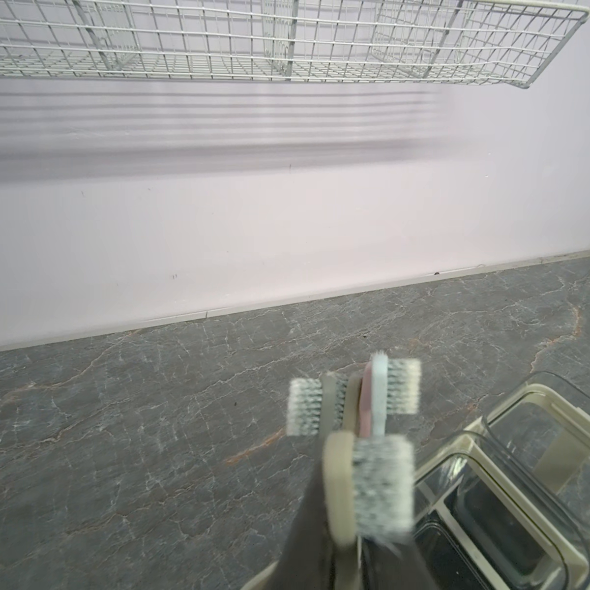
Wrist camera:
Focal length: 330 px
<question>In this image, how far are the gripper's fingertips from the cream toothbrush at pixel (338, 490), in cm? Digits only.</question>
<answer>3.0</answer>
